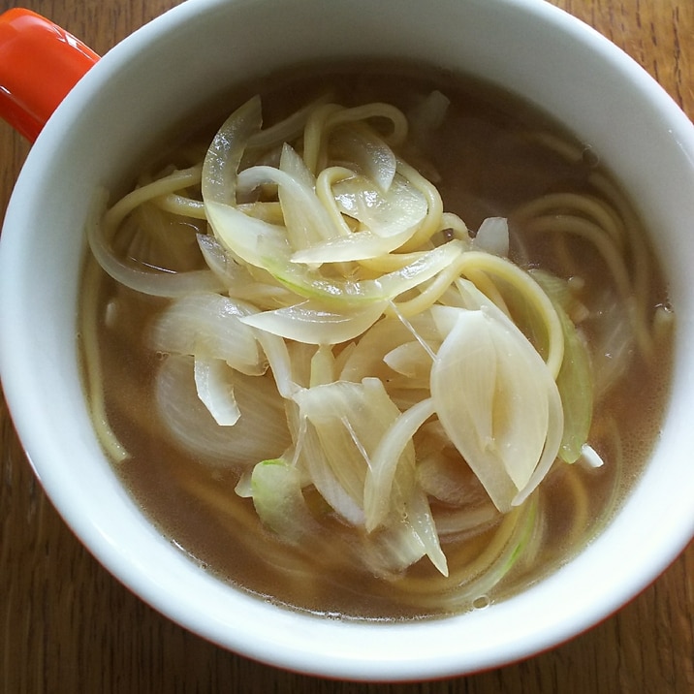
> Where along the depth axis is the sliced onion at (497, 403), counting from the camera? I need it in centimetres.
20.9 cm
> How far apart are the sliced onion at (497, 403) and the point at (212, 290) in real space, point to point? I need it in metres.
0.054 m
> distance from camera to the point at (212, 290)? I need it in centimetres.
21.7 cm
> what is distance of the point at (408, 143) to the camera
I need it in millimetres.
230 mm
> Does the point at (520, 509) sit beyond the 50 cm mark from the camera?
No
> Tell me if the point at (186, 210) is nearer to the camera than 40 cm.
Yes
